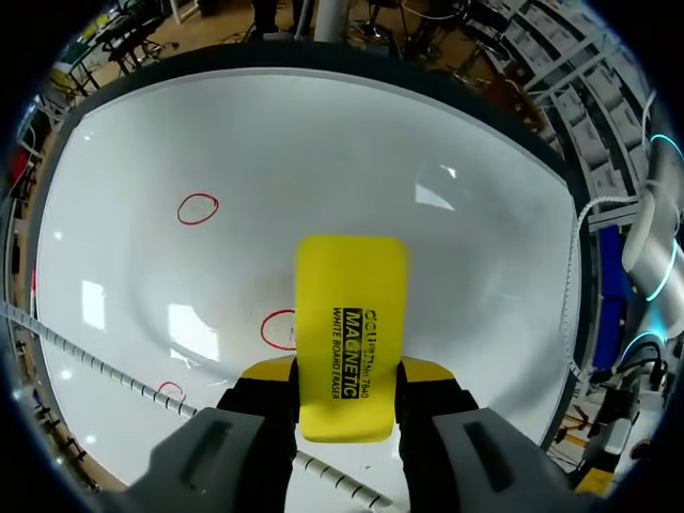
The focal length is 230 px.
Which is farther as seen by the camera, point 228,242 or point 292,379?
point 228,242

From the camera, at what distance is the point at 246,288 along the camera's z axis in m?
0.139

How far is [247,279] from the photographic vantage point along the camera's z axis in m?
0.139

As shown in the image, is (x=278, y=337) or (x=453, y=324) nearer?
(x=278, y=337)

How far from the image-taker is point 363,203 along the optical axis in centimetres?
15.9

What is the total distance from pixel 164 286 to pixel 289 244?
0.104 m

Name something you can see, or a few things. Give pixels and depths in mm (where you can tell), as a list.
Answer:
- eraser [351,299]: 89 mm
- red ring [277,330]

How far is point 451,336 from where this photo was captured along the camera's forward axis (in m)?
0.163

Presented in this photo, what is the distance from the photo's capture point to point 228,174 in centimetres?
14.2

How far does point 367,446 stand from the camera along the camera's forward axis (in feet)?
0.462

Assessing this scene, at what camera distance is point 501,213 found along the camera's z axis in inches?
7.34

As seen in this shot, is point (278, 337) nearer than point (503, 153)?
Yes

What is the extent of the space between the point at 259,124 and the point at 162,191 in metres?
0.097

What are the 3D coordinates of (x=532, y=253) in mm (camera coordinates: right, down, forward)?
(210, -9, 192)

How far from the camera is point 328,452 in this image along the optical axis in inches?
5.31

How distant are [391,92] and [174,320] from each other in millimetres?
277

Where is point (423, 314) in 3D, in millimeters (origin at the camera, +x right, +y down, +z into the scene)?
(57, 40, 160)

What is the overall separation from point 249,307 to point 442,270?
0.475 ft
